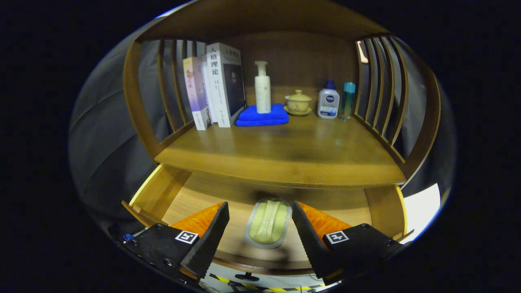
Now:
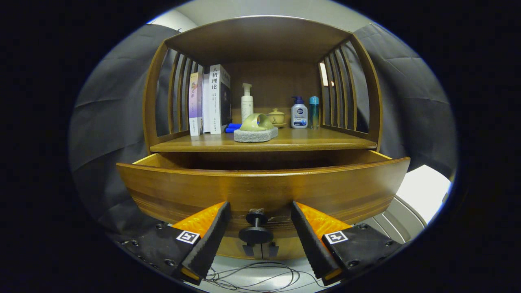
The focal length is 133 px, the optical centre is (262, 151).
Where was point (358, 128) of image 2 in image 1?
[393, 144]
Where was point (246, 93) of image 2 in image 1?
[261, 73]
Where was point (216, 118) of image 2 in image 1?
[223, 110]
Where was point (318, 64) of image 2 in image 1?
[355, 42]
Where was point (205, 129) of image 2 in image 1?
[213, 119]
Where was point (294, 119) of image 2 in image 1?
[321, 107]
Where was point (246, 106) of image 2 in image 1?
[261, 90]
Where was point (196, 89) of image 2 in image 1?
[193, 77]
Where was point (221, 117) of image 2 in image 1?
[229, 107]
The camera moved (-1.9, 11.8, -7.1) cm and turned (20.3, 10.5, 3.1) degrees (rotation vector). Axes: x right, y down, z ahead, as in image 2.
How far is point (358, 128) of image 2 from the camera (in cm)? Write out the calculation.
Same point in image 1: (393, 144)
Lens distortion: too large to triangulate
Depth ≈ 30.4 cm
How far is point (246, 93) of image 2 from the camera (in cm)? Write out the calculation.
Same point in image 1: (261, 73)
Lens distortion: too large to triangulate
Depth ≈ 44.8 cm
